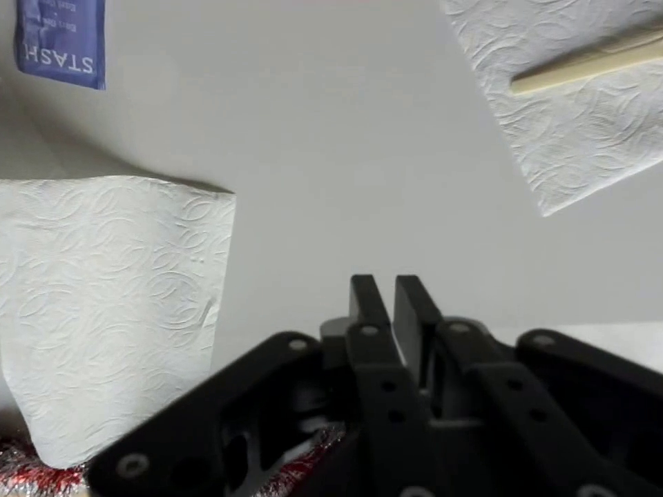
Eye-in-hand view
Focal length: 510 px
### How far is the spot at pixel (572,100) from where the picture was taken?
0.365 metres

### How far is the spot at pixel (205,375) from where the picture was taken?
0.494 metres

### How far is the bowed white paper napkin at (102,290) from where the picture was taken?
0.410 metres

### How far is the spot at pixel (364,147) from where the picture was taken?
0.383 metres

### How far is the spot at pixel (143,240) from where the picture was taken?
0.415 metres

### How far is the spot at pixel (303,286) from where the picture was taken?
0.444 metres

